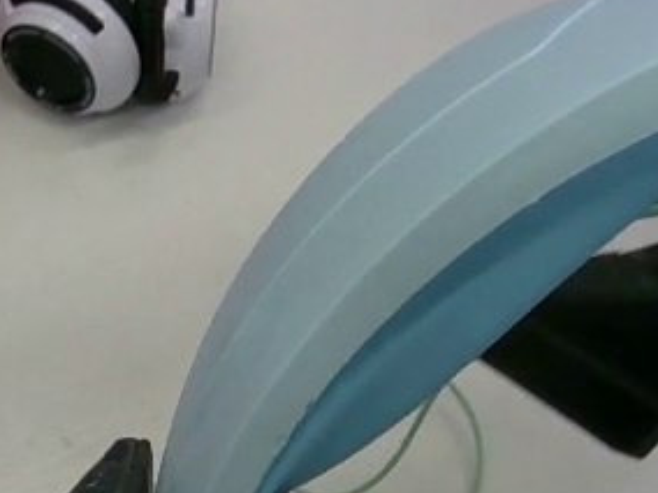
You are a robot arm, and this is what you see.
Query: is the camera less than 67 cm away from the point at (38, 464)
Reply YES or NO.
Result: YES
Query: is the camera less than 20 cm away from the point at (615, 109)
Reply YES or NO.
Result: YES
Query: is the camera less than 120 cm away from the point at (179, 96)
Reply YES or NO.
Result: YES
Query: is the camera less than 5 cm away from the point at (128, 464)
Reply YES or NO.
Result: NO
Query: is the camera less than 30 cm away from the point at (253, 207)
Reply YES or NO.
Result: NO
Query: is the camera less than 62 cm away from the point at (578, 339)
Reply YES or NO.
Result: YES
